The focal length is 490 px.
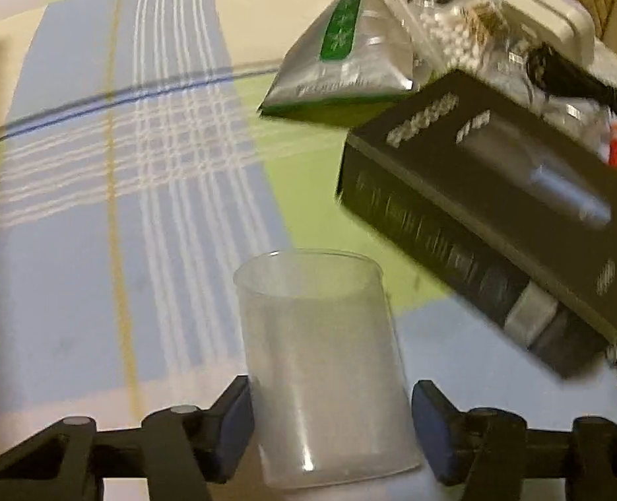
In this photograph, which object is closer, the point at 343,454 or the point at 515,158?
the point at 343,454

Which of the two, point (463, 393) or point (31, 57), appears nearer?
point (463, 393)

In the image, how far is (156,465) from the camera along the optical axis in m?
0.078

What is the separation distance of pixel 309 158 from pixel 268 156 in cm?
2.0

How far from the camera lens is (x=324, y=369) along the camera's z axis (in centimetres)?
14.1

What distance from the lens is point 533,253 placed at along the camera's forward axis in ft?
0.504

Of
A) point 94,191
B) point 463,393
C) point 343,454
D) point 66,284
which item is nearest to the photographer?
point 343,454

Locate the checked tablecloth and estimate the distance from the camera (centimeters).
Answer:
[99,195], 22.5 centimeters

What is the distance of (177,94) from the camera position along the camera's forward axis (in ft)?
0.884

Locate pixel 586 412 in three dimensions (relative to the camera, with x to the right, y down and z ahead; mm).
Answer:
(110, 64, 164)

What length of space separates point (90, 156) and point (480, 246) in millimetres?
197

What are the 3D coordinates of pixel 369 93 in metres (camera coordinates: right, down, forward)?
(0.030, -0.079, 0.237)

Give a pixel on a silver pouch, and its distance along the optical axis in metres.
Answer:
[357, 43], 0.248 metres

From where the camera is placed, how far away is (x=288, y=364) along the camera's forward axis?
142 mm

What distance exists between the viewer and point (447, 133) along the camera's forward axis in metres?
0.186

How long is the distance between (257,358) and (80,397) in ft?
0.253

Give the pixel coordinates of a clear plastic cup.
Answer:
(327, 367)

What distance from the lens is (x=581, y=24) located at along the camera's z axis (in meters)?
0.248

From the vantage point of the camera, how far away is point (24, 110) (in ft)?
0.865

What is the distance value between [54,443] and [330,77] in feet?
0.708
